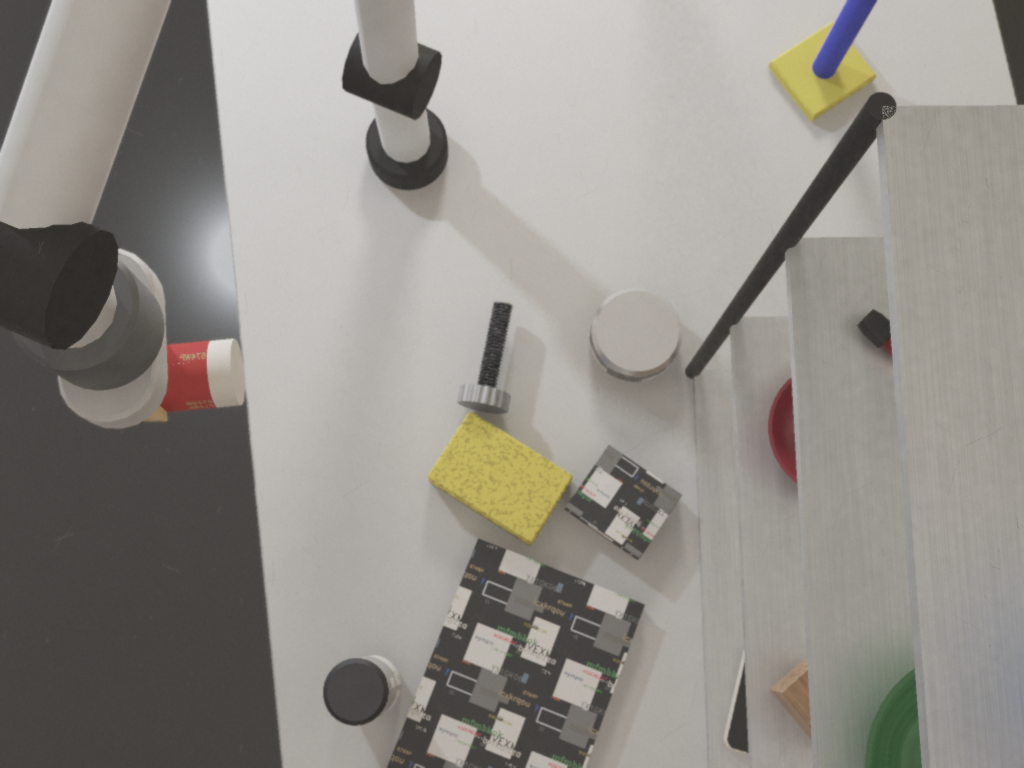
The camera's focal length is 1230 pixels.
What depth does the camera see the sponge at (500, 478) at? about 44.1 inches
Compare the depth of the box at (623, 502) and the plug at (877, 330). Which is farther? the box
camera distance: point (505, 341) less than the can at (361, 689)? no
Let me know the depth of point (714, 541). about 44.5 inches
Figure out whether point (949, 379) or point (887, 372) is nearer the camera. point (949, 379)
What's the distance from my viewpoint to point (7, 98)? about 81.3 inches
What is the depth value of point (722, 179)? about 47.7 inches
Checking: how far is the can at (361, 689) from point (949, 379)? about 23.1 inches
